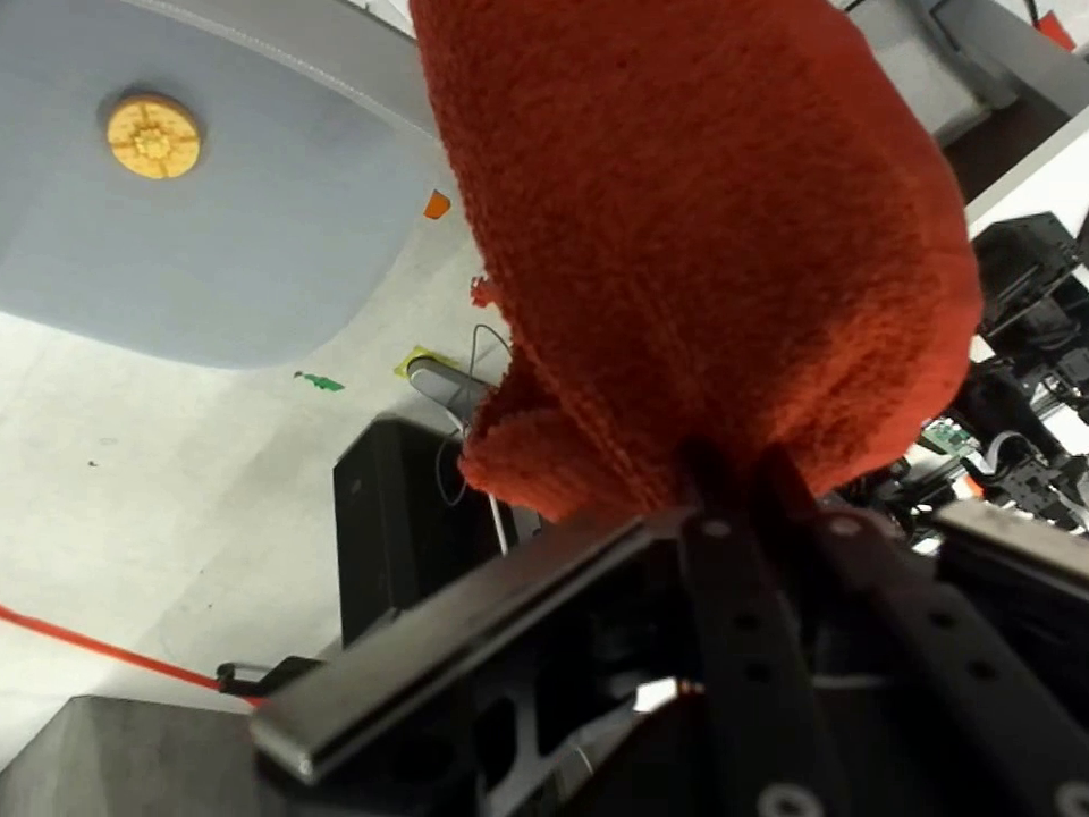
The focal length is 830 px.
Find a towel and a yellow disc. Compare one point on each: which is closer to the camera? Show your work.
Towel: pixel (687, 192), depth ≈ 17.0 cm
Yellow disc: pixel (154, 137), depth ≈ 72.4 cm
Compare the depths: 17.0 < 72.4
Closer to the camera: towel
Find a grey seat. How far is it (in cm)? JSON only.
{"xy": [244, 227], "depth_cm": 81.2}
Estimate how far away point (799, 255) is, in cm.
16.4
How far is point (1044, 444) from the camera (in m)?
0.90
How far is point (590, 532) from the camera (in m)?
0.12
